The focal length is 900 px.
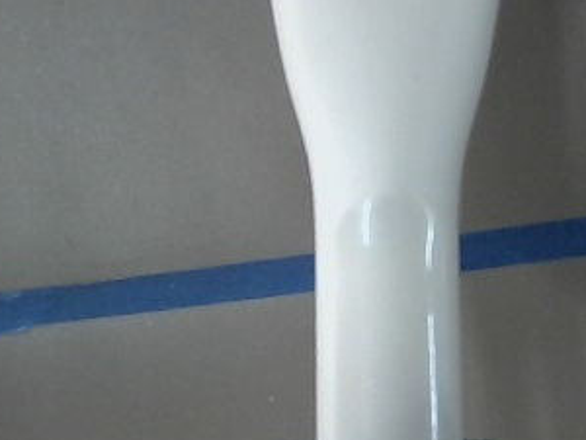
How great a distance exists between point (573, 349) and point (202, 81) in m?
0.113

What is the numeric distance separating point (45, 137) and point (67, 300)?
4.2 centimetres

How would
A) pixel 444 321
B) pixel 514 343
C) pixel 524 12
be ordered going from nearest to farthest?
pixel 444 321
pixel 524 12
pixel 514 343

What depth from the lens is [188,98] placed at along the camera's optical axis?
0.217 metres

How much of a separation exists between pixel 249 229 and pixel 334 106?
8.6cm

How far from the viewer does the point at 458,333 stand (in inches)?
5.77

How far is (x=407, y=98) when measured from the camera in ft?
0.456

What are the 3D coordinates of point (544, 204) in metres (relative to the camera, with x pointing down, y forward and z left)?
(-0.004, 0.217, -0.061)

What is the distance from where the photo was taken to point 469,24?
0.142 m

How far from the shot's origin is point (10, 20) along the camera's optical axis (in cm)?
21.5

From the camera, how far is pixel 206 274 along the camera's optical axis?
227 mm

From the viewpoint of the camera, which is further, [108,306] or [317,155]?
[108,306]

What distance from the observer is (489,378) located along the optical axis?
0.752 feet

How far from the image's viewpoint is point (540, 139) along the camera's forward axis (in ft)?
0.699

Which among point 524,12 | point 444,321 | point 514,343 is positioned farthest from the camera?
point 514,343

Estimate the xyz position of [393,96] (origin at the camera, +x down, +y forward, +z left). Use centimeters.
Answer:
(-1.9, 13.9, -1.6)

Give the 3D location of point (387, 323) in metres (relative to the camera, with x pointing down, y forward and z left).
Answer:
(0.016, 0.141, -0.015)

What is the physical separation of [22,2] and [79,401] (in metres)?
0.102

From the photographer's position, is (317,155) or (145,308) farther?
(145,308)

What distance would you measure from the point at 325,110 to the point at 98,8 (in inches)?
3.64

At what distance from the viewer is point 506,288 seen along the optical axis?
223 millimetres

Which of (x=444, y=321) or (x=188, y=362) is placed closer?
(x=444, y=321)

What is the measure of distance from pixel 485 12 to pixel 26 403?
0.161 metres
